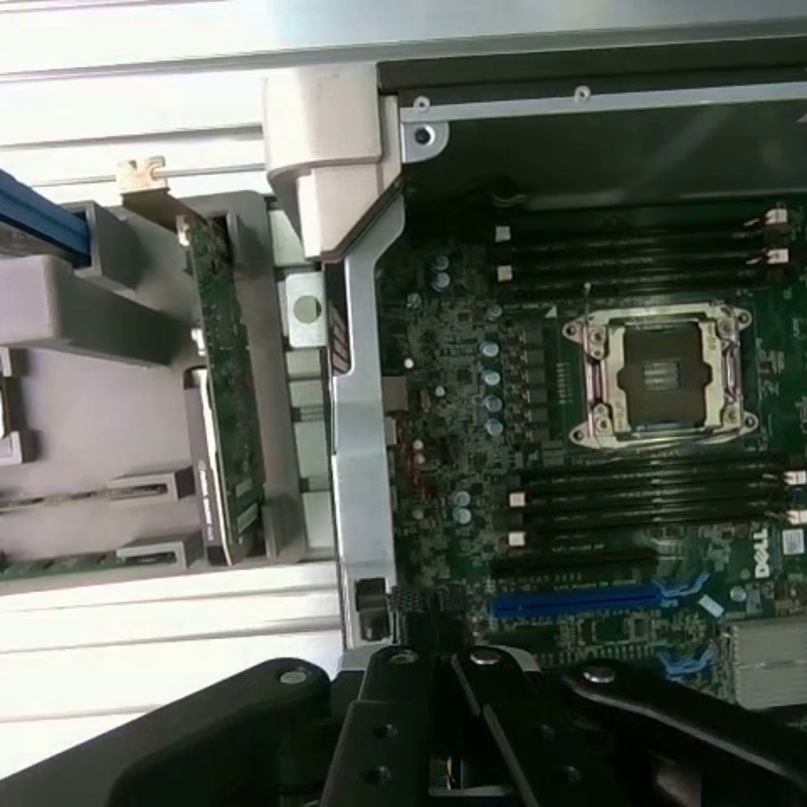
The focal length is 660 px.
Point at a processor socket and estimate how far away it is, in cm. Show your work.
Position in the image: (664, 362)
Edges: (583, 381), (739, 371)
Size in the image = √((739 − 583)² + (381 − 371)²) = 156 px
Actual size ≈ 8.5 cm
Depth = focal length × actual size / size in the image = 660 × 8.5 / 156 = 36.0 cm
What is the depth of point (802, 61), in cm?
20.5
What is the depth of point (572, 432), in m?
0.352
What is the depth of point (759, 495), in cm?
35.2
